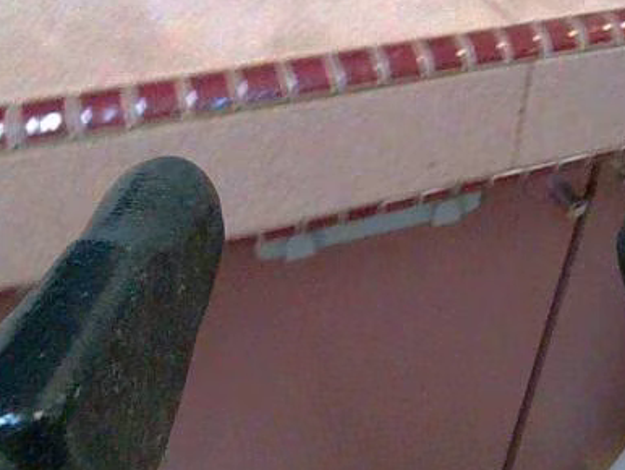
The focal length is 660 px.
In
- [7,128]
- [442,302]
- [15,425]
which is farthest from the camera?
[442,302]

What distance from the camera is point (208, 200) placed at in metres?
0.098

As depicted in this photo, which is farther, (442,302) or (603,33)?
(442,302)

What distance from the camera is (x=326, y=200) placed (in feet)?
0.969

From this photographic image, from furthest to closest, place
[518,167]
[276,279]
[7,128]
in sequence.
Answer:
1. [276,279]
2. [518,167]
3. [7,128]

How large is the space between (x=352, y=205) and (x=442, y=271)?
0.167 metres

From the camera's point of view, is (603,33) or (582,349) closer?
(603,33)

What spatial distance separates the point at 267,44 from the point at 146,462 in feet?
0.718

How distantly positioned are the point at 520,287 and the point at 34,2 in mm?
375

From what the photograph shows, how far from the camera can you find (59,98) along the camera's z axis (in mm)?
248

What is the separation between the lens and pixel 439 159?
30.0 cm

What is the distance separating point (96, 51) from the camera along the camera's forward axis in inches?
10.80

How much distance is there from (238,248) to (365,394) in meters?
0.210

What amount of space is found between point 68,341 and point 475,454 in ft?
2.264

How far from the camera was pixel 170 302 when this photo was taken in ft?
0.276

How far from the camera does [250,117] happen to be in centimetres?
25.4

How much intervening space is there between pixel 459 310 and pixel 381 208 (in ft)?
0.672

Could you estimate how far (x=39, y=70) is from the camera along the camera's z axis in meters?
0.264

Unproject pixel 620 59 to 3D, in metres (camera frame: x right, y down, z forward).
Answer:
(0.146, -0.083, 0.288)

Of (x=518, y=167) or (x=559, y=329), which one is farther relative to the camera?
(x=559, y=329)

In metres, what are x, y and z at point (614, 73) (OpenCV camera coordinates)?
(0.145, -0.077, 0.294)

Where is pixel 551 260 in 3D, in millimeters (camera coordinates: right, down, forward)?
(181, 19, 480)

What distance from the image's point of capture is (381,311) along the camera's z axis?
457 millimetres
